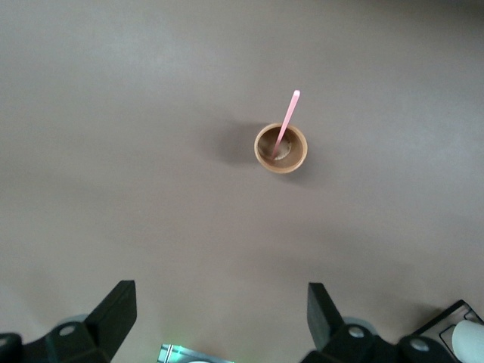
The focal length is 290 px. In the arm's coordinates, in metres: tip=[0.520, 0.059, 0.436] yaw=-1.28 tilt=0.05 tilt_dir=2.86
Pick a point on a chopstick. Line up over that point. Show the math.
Chopstick: at (287, 120)
Spot straight below the gripper: (242, 176)
Gap right in the image ≈ 0.071 m
Gap up in the image ≈ 0.105 m
Image right, in the arm's axes = (cos(yaw), sin(yaw)) = (cos(-1.28), sin(-1.28)) = (0.287, -0.958)
Image up, in the arm's axes = (-sin(yaw), cos(yaw)) = (0.958, 0.287)
Move = gap right · image right + gap up · image up = 0.071 · (0.287, -0.958) + 0.105 · (0.958, 0.287) = (0.121, -0.038) m
Target = tip + move = (0.520, 0.059) + (0.121, -0.038) = (0.641, 0.021) m
Length of the move = √(0.121² + (-0.038)²) = 0.127 m
Lined up before moving (within 0.02 m)? 0.127 ≥ 0.02, so no
